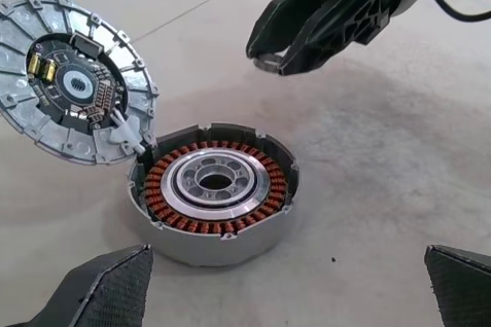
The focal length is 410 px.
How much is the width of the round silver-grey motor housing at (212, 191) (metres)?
0.090
